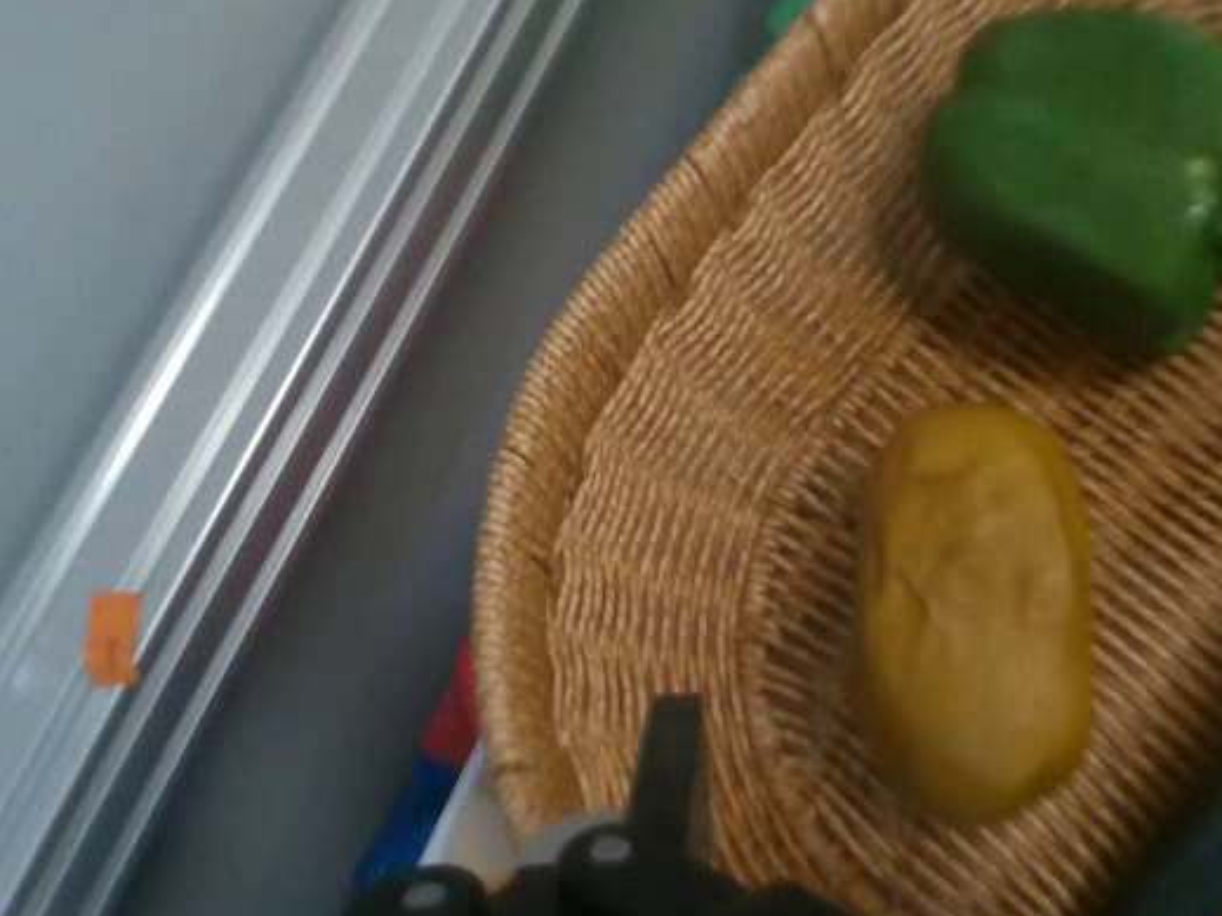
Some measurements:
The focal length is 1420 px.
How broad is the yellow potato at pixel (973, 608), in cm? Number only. 5.2
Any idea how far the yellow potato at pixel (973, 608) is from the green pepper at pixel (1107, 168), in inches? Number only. 4.2
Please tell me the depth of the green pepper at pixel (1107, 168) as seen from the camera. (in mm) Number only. 327
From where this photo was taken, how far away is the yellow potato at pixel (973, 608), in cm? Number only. 31.6
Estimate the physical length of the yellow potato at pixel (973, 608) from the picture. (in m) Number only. 0.096
